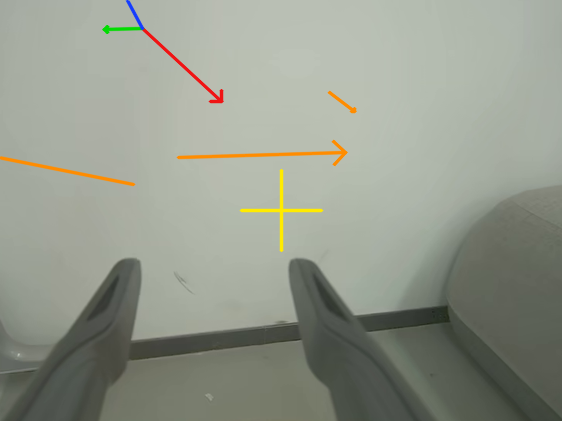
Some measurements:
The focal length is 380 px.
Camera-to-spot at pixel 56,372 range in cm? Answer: 6.1
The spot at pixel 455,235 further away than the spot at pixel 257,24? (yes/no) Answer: Yes
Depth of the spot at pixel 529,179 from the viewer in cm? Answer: 70.7
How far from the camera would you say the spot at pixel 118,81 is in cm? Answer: 47.1
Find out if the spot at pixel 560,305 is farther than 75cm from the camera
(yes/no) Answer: No
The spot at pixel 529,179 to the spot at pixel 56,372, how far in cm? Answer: 79.7
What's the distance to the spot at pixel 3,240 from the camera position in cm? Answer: 51.8
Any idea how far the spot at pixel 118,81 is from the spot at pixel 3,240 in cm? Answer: 30.3
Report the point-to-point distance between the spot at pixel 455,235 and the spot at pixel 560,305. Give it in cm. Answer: 22.6
